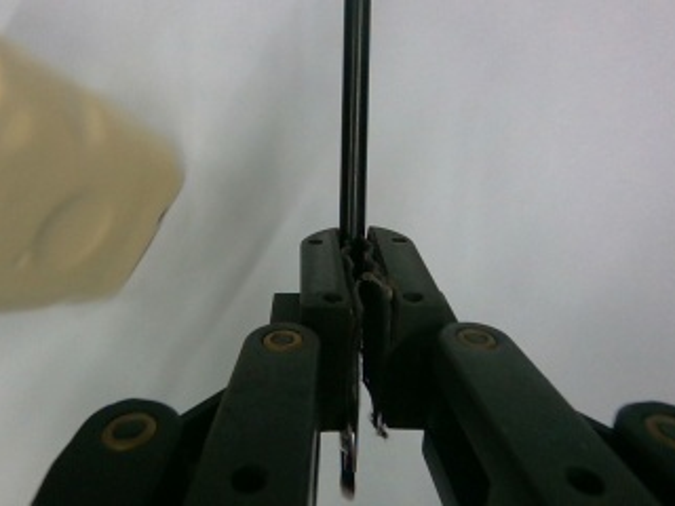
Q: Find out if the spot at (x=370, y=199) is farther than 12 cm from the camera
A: Yes.
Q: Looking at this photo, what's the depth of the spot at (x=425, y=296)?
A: 8.3 cm.
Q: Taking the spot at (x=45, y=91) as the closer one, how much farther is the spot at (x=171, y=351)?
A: 8.9 cm.
